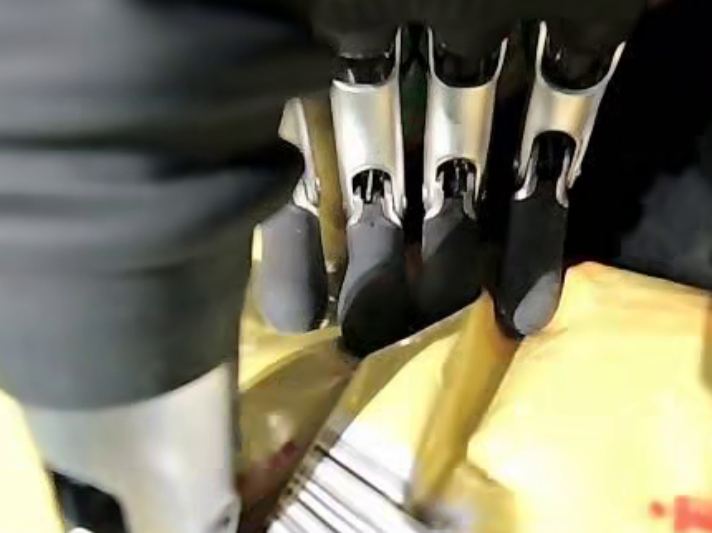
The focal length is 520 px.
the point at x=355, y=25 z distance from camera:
0.073m
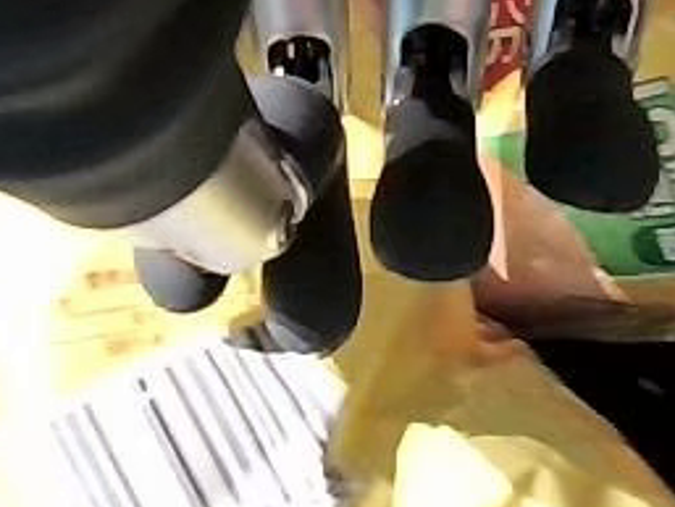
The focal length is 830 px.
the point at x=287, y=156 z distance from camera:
0.110m
